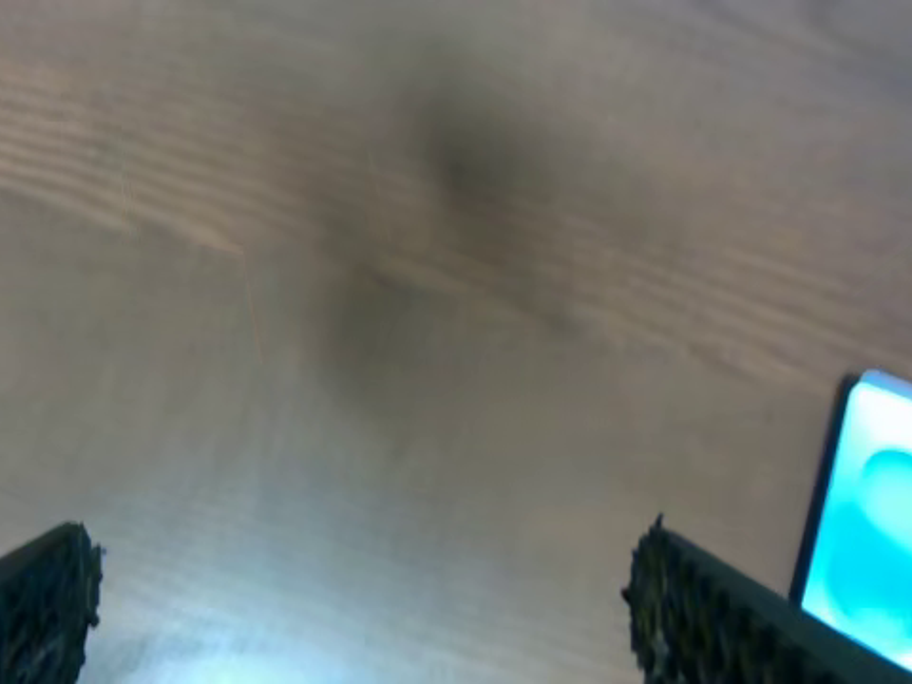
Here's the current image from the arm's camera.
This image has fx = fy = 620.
To be aimed dead at the phone, I should move in my camera view down.
In the gripper's forward direction, the gap from the tips to the phone measures 5.9 inches.
The sideways correction needed to align the end effector with the phone is 9.9 inches right.
